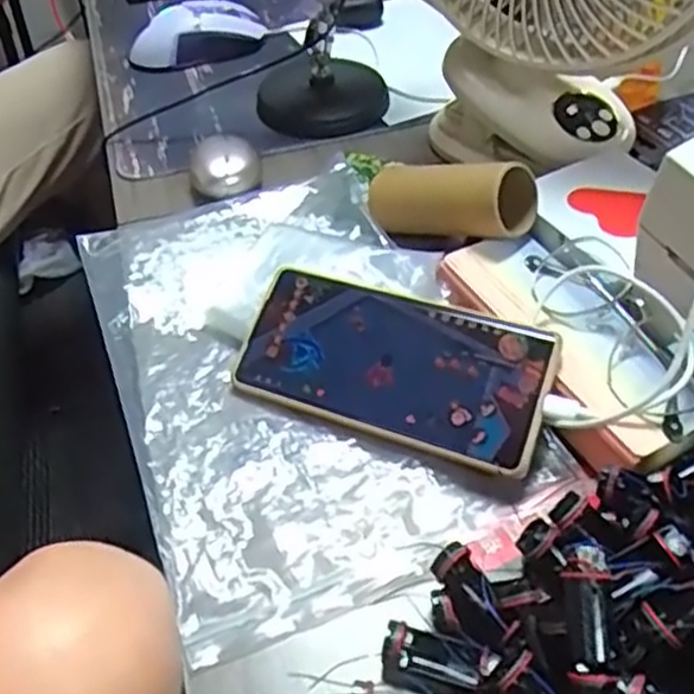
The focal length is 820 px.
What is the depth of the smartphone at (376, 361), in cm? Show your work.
Edge pixels: (251, 328), (543, 409)
True size parallel to the image plane ≈ 15.8 cm
Apparent size = sqrt((543 - 251)^2 + (409 - 328)^2) = 303 px
Distance = focal length * true size / apparent size = 820 * 15.8 / 303 = 42.8 cm
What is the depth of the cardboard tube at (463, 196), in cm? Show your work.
Edge pixels: (367, 201), (538, 201)
True size parallel to the image plane ≈ 10.4 cm
Apparent size = 538 - 367 = 171 px
Distance = focal length * true size / apparent size = 820 * 10.4 / 171 = 49.9 cm
